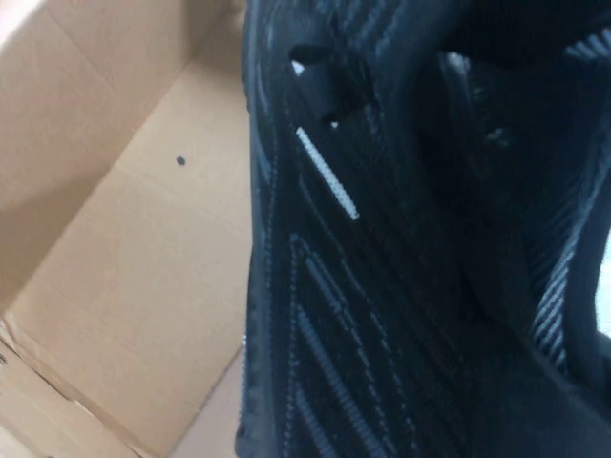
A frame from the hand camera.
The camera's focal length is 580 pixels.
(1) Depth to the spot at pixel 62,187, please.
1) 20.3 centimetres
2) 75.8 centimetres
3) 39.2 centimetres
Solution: 3
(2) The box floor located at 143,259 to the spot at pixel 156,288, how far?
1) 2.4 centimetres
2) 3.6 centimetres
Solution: 1
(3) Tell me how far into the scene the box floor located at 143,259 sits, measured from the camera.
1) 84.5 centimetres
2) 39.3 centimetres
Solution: 2
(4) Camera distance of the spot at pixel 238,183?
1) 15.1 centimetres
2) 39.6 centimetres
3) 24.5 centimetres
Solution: 2
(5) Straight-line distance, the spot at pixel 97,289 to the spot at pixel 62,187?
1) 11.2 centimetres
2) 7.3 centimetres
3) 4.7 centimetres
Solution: 2
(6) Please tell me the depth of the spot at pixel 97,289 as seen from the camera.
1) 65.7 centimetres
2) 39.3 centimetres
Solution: 2
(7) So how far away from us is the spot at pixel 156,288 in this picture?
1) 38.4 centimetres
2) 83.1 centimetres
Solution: 1
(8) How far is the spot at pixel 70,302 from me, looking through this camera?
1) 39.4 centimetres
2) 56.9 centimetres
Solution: 1
